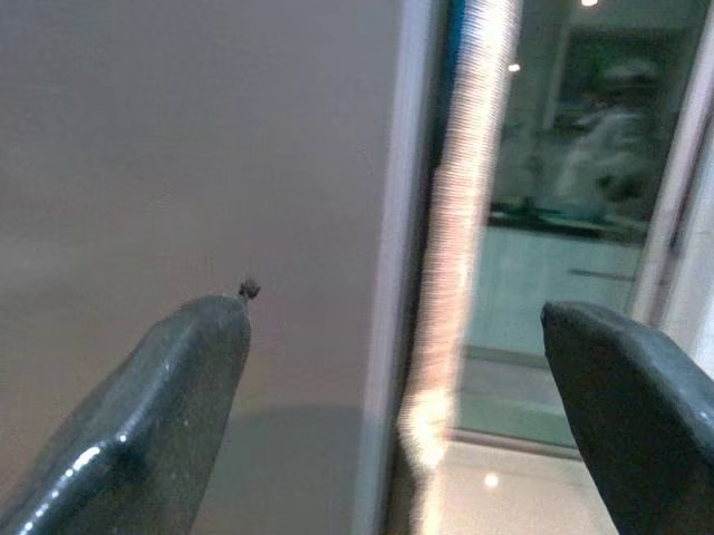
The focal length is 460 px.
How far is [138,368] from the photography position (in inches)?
2.37

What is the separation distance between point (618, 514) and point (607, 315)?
0.103ft

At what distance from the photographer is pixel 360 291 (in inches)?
7.39

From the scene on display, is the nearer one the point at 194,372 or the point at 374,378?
the point at 194,372

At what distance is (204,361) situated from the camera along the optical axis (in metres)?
0.07

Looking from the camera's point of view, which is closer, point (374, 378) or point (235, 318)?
point (235, 318)

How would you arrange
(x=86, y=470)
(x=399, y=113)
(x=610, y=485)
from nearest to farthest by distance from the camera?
(x=86, y=470), (x=610, y=485), (x=399, y=113)

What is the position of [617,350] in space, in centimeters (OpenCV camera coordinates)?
(3.8, 1.2, 6.7)

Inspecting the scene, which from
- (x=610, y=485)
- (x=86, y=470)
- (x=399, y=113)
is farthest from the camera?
(x=399, y=113)

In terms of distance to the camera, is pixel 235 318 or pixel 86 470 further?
pixel 235 318

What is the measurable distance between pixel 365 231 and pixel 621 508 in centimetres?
12.8

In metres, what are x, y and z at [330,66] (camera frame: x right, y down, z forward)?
(-0.011, -0.073, 0.165)

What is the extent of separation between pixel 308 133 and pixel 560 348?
0.409ft

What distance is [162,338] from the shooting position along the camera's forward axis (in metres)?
0.07

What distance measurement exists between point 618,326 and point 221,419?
0.217 ft

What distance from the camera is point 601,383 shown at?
74mm

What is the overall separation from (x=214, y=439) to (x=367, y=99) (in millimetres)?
130

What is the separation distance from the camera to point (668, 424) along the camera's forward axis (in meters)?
0.06

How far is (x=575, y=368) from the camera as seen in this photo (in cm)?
8.2

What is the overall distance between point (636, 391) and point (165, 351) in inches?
2.67

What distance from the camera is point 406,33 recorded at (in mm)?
158

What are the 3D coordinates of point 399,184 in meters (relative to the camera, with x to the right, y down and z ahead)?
(0.015, -0.032, 0.175)

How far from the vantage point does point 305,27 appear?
163 millimetres
